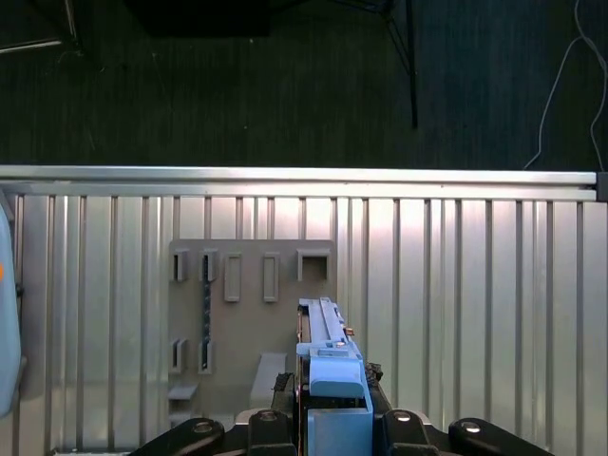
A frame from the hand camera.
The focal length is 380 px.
estimated depth of the slatted table at pixel <475, 285>: 48 centimetres
the grey fixture plate at pixel <237, 313>-to-pixel <180, 120> depth gap: 82 centimetres
pixel <242, 118> observed depth: 128 centimetres
range to pixel <246, 41>: 129 centimetres
dist the slatted table at pixel <475, 285> to the grey fixture plate at pixel <237, 313>: 30 centimetres
closest between pixel <134, 81> and pixel <177, 442>: pixel <177, 442>
pixel <242, 118> to pixel <180, 120> dist: 21 centimetres
